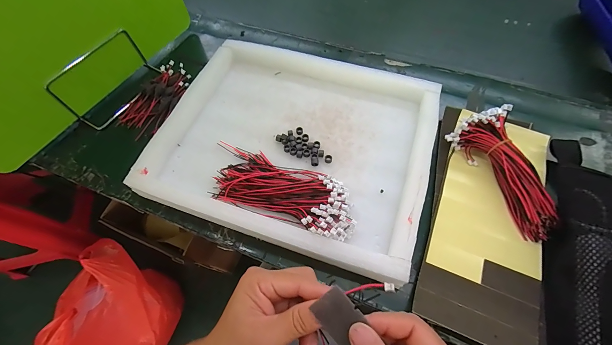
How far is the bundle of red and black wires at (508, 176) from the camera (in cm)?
34.9
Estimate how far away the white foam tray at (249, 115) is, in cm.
37.5
